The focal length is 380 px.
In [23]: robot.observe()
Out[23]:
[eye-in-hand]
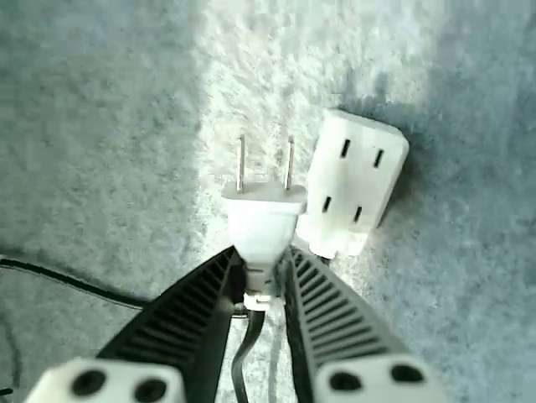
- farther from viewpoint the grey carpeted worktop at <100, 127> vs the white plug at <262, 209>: the grey carpeted worktop
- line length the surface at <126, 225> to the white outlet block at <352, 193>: 0.105 metres
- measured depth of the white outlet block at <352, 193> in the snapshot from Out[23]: 0.136 metres
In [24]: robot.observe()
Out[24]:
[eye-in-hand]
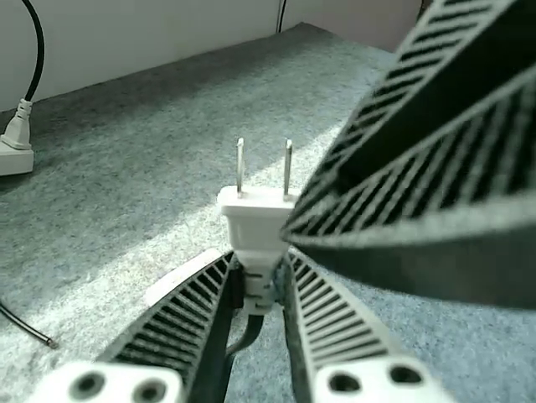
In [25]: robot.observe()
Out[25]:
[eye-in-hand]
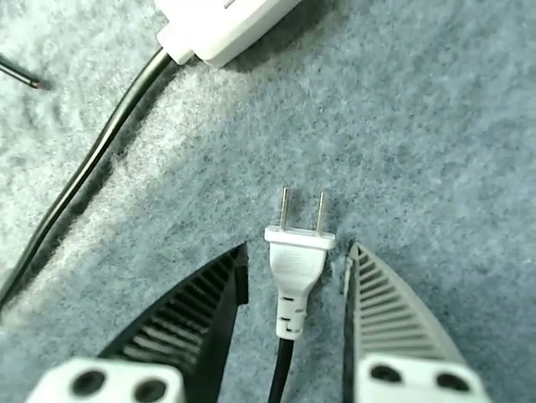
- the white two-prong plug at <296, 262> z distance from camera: 0.131 metres
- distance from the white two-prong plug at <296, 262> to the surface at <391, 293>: 0.036 metres
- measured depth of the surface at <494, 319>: 0.142 metres
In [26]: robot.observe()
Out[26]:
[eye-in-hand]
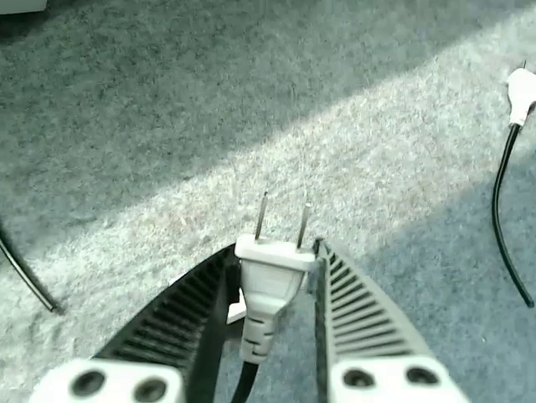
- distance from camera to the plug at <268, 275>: 0.122 metres
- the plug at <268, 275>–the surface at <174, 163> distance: 0.119 metres
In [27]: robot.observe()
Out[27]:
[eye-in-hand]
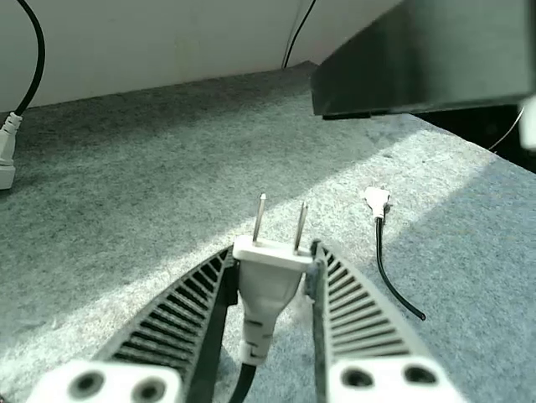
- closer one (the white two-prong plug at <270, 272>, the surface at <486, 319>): the white two-prong plug at <270, 272>
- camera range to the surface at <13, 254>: 0.256 metres
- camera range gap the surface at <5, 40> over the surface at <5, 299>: 0.129 metres
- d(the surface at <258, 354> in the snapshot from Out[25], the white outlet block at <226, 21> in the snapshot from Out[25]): 0.119 metres
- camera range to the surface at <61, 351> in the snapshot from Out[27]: 0.210 metres
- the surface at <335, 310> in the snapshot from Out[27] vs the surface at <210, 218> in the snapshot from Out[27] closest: the surface at <335, 310> in the snapshot from Out[27]
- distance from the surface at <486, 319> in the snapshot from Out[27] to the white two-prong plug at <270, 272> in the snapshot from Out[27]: 0.244 metres
